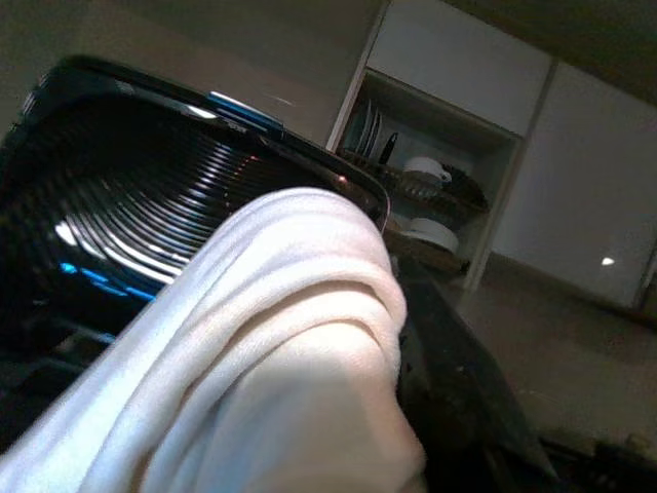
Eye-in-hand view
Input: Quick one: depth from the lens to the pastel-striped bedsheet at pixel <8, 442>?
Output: not in the image
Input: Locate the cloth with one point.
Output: <277, 348>
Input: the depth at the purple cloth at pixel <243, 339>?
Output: not in the image
